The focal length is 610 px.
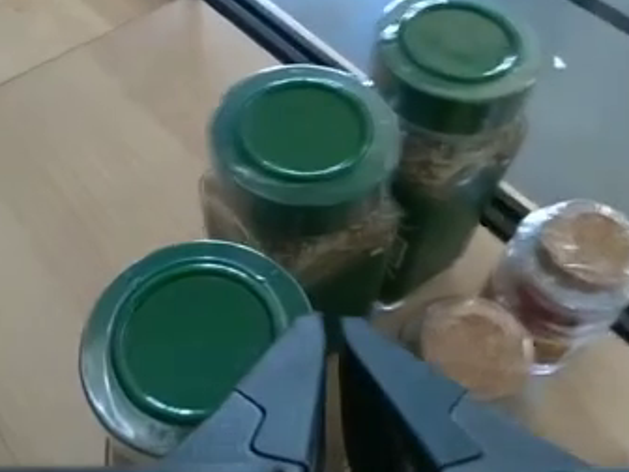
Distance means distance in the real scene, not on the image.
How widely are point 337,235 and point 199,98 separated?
172 millimetres

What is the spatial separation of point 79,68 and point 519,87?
0.226 meters

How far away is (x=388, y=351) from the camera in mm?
90

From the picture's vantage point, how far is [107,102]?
0.286 metres

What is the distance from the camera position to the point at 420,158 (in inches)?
6.59

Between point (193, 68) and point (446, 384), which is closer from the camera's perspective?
point (446, 384)

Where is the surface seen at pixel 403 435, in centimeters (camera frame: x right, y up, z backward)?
(1.0, -2.2, -6.9)

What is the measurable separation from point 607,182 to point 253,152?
1412 millimetres

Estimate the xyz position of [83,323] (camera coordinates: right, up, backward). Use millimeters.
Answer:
(-88, -33, -224)

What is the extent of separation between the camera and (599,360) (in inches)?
9.06

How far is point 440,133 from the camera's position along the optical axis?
16.0 centimetres

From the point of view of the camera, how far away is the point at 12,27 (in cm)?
37.8

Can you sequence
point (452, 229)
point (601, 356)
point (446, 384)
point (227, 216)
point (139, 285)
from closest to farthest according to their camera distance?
1. point (446, 384)
2. point (139, 285)
3. point (227, 216)
4. point (452, 229)
5. point (601, 356)

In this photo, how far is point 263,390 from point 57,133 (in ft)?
0.780

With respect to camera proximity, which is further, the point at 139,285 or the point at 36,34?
the point at 36,34

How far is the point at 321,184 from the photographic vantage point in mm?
134

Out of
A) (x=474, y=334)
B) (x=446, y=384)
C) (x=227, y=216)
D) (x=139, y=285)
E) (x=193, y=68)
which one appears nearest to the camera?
(x=446, y=384)

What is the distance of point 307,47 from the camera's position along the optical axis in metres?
0.340

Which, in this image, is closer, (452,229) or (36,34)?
(452,229)

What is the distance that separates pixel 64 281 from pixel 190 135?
3.49 inches

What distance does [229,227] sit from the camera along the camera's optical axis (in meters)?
0.152

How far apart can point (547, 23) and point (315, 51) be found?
1.558 meters

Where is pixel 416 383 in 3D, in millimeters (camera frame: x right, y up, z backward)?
(13, -19, -78)
